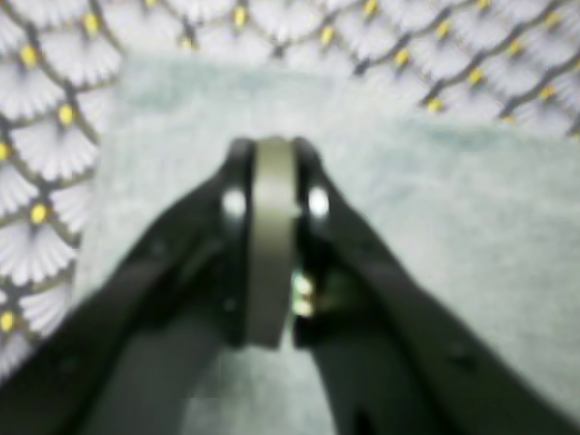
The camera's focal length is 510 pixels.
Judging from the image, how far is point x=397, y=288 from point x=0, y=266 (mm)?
About 168mm.

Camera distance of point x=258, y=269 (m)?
About 0.100m.

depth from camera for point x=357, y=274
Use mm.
About 81mm.

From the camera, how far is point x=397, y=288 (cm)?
About 7.9cm.

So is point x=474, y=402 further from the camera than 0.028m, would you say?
Yep.

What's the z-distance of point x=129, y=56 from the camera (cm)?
About 21.2cm.

